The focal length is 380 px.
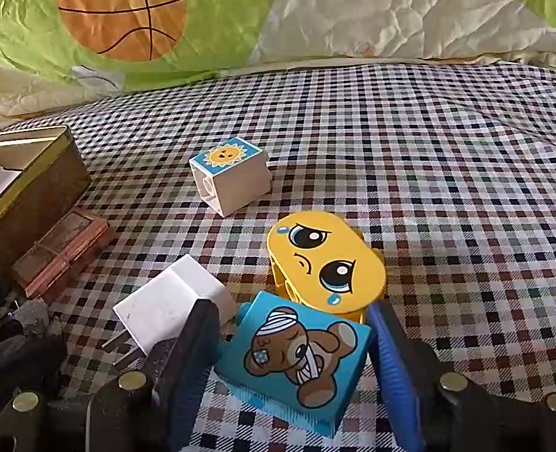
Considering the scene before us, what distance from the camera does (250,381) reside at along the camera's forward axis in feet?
0.327

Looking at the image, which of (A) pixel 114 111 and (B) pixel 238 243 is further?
(A) pixel 114 111

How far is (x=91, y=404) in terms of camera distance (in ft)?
0.222

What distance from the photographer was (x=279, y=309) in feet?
0.374

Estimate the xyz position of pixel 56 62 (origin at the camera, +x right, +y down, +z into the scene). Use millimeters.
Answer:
(-278, -200, 375)

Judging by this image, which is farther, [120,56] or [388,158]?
[120,56]

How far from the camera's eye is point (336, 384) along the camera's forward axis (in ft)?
0.312

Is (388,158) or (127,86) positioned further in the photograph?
(127,86)

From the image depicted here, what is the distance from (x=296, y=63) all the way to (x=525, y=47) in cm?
28.4

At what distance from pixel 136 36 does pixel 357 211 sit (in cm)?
31.6

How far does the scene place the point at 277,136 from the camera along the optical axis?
29.9 cm

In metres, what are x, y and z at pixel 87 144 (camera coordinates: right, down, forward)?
(-0.198, -0.083, 0.347)

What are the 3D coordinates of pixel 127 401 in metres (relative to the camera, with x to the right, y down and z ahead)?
(-0.033, 0.038, 0.070)

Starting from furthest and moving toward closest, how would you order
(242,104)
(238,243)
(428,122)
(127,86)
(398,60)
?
(127,86) > (398,60) > (242,104) > (428,122) > (238,243)

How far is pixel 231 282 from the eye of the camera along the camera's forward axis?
0.192 m

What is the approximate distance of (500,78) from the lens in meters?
0.329

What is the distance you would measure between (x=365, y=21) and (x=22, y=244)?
379 millimetres

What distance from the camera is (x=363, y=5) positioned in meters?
0.337

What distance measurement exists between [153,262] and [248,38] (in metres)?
0.273

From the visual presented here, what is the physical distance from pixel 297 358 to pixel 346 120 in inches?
9.65

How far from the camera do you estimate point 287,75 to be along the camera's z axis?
1.309ft

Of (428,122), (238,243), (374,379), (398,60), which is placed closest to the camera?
(374,379)

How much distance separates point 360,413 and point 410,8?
382 millimetres
